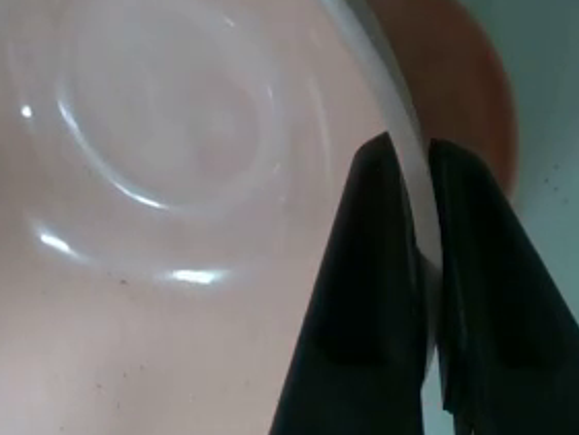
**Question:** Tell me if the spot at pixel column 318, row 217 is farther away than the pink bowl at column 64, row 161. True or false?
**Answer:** False

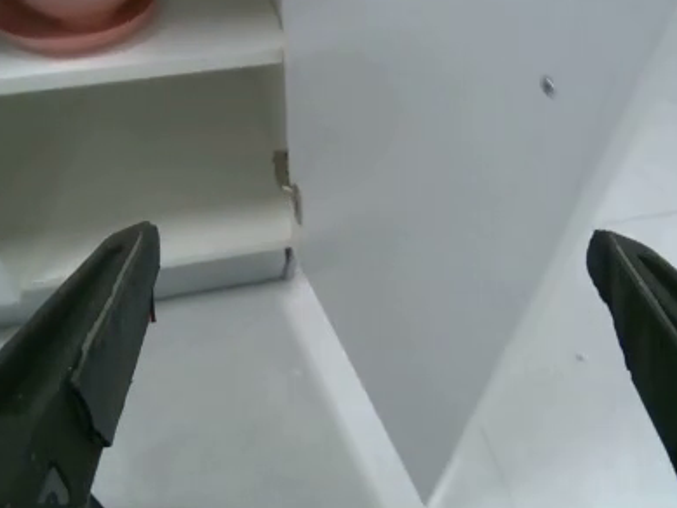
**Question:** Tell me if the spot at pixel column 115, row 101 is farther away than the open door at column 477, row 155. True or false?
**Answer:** True

